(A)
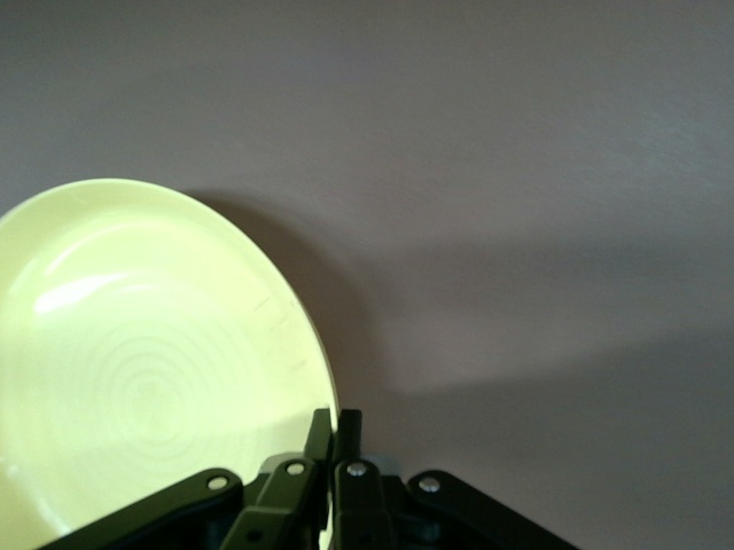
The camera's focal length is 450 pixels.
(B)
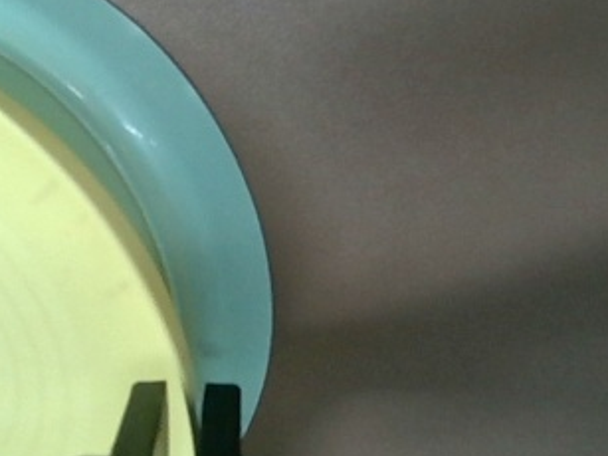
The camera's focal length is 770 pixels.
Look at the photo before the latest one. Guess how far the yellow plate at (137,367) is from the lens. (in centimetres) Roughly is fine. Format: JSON {"estimate_cm": 19}
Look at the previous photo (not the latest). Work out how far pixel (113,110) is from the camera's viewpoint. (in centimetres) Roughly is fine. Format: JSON {"estimate_cm": 20}
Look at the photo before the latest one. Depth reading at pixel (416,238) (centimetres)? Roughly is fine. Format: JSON {"estimate_cm": 19}
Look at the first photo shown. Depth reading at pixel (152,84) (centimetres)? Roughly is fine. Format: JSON {"estimate_cm": 19}
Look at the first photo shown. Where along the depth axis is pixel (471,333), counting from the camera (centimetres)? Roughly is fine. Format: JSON {"estimate_cm": 18}
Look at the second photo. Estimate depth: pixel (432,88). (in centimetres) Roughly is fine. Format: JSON {"estimate_cm": 16}
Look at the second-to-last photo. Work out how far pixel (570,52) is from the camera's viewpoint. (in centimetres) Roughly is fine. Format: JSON {"estimate_cm": 18}
